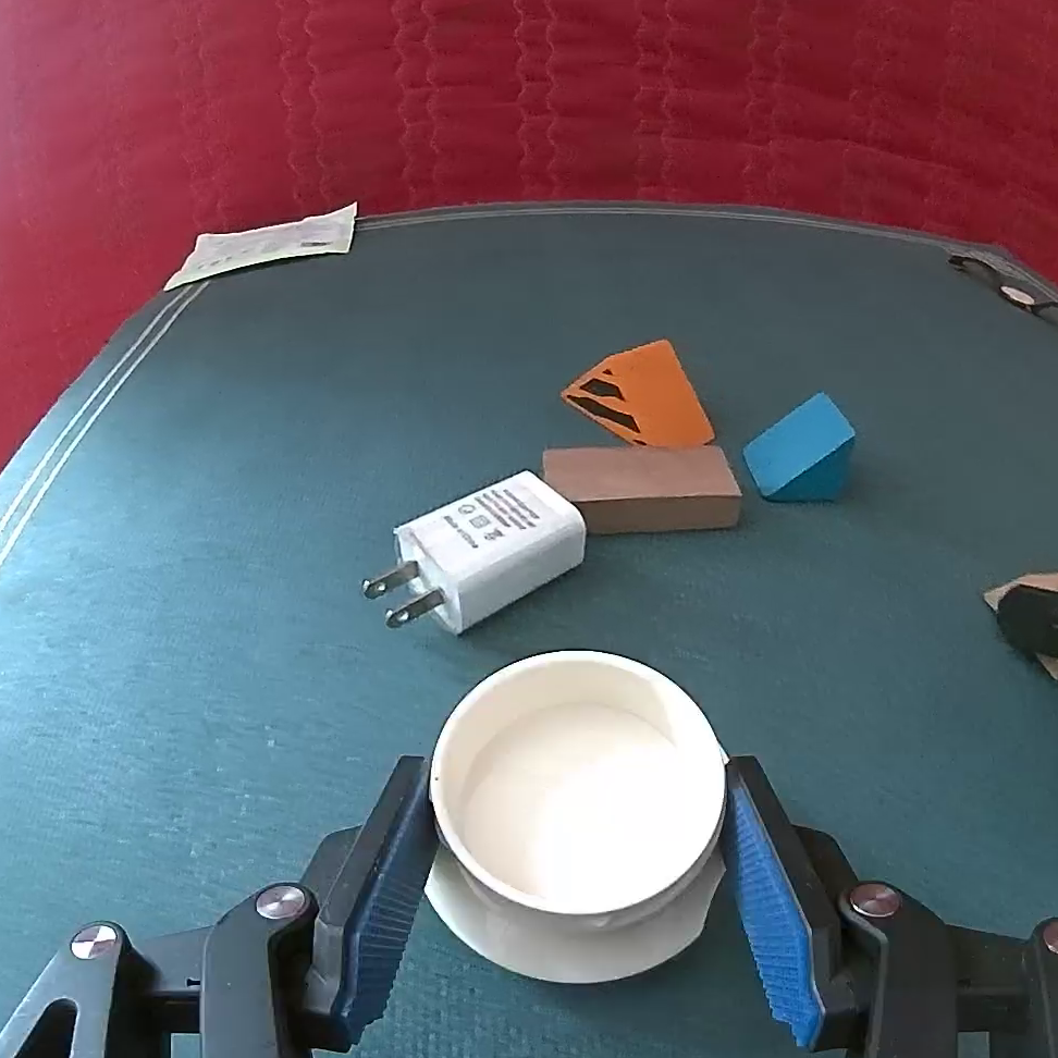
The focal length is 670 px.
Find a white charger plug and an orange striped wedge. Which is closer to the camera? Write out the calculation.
White charger plug: pixel (489, 545), depth ≈ 16.8 cm
Orange striped wedge: pixel (643, 396), depth ≈ 23.0 cm
Depths: 16.8 < 23.0
Closer: white charger plug
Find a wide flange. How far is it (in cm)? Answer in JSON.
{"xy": [578, 801], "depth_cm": 11.3}
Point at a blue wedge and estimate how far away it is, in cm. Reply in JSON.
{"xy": [801, 447], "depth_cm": 21.6}
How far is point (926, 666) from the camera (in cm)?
17.0
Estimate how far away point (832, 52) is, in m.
0.42
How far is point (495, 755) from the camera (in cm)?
11.7
